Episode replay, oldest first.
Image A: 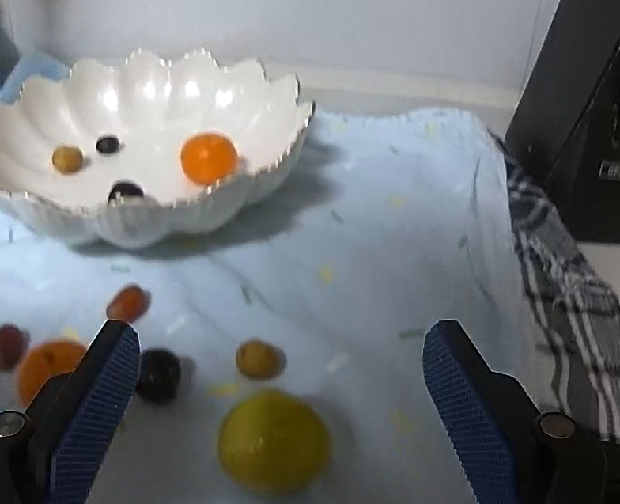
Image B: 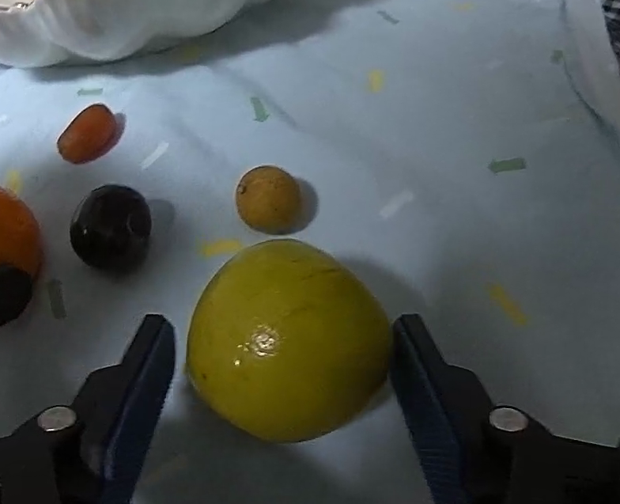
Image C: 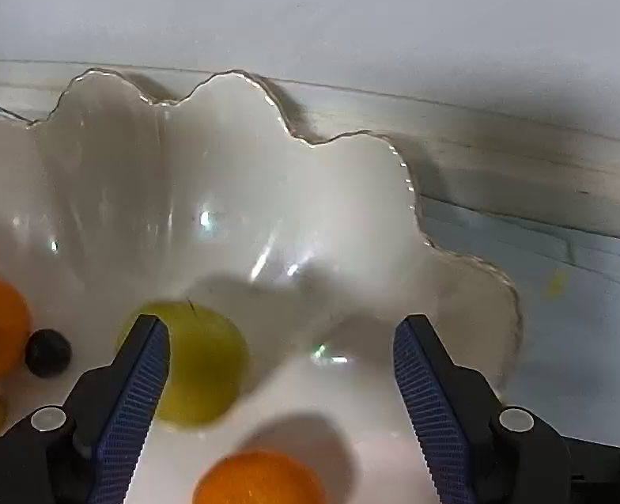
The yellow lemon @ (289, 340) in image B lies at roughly nine centimetres from the camera.
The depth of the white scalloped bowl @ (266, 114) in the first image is forty-two centimetres.
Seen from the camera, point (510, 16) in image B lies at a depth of twenty-five centimetres.
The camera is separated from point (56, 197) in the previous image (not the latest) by seventeen centimetres.
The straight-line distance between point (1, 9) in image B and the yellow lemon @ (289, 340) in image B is eighteen centimetres.
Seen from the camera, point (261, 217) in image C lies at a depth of nineteen centimetres.
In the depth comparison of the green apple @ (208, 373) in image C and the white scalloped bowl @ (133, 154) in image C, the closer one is the green apple.
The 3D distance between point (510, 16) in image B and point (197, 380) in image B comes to twenty-seven centimetres.
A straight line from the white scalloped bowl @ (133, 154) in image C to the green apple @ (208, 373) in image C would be ten centimetres long.
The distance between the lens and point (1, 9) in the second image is fifteen centimetres.
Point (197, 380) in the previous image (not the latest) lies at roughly eleven centimetres from the camera.
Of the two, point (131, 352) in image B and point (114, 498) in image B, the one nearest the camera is point (114, 498) in image B.
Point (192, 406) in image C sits sixteen centimetres from the camera.
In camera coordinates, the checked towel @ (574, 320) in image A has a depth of thirty centimetres.
